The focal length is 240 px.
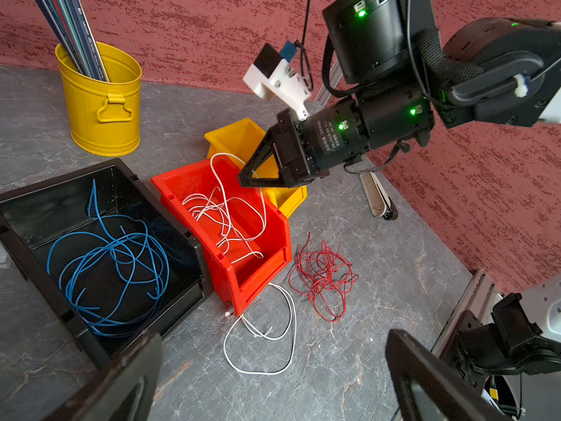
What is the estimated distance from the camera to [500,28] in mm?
178

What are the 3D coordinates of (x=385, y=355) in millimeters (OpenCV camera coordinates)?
(44, 57, 100)

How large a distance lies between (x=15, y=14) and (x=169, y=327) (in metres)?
0.52

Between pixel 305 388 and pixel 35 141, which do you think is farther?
pixel 35 141

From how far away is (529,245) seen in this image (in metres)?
0.60

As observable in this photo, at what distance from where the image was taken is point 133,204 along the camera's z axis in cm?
28.1

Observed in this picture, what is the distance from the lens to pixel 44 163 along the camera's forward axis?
30.9 cm

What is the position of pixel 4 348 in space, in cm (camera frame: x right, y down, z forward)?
(-24.3, 11.4, 20.1)

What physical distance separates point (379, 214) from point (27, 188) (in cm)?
60.9

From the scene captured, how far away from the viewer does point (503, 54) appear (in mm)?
171

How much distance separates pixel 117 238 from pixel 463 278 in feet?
2.46

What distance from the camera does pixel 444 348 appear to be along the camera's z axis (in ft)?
1.44

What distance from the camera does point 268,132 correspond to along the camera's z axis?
0.847ft

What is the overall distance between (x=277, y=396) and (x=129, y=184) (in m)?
0.29

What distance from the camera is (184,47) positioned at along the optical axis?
20.81 inches

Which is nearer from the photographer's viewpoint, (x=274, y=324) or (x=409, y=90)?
(x=409, y=90)

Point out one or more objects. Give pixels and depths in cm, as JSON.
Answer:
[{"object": "black bin", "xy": [49, 189], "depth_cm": 22.1}]

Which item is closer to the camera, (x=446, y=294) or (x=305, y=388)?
(x=305, y=388)
